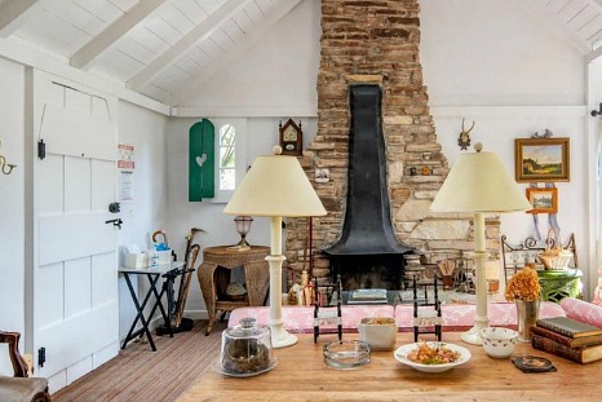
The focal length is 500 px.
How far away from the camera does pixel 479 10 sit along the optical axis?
5620 mm

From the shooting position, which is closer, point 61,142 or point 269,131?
point 61,142

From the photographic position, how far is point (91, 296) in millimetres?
4056

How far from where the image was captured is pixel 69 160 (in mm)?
3812

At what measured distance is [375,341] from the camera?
1.72 m

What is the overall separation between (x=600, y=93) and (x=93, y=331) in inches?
225

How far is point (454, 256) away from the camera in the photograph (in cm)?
527

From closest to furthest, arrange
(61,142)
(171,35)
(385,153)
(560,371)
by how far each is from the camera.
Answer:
(560,371) < (61,142) < (171,35) < (385,153)

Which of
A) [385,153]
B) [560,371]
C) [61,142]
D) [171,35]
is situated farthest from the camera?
[385,153]

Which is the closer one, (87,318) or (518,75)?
(87,318)

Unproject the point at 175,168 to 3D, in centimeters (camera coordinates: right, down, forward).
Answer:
(-144, -36, 589)

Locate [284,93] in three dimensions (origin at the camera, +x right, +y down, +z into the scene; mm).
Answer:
(-167, -1193, 5729)

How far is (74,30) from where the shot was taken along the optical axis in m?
3.59

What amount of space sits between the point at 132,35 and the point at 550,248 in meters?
4.63

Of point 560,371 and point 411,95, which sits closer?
point 560,371

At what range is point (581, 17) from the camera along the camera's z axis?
5.14 metres

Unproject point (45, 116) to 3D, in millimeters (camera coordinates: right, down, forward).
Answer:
(-1711, -554, 3510)

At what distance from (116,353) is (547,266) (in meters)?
4.39

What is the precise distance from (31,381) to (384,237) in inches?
138

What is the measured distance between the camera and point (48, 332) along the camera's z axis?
11.4 ft

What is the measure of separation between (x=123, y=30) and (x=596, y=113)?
15.9 feet

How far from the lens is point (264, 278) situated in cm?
514

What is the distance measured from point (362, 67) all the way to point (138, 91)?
2.33 meters
